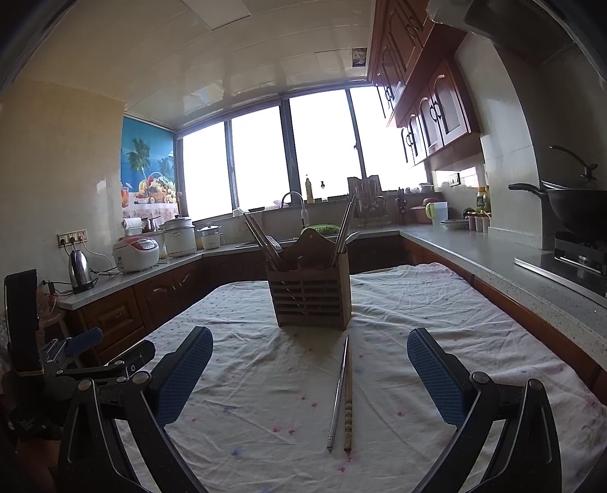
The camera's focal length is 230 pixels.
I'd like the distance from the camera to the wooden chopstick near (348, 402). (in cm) 21.9 cm
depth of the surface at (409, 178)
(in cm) 196.8 cm
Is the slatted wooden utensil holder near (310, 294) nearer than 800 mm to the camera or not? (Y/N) Y
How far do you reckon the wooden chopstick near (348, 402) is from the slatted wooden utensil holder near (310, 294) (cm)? 20.9 cm
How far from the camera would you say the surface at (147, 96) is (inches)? 51.0 in
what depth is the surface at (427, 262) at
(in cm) 85.2 cm
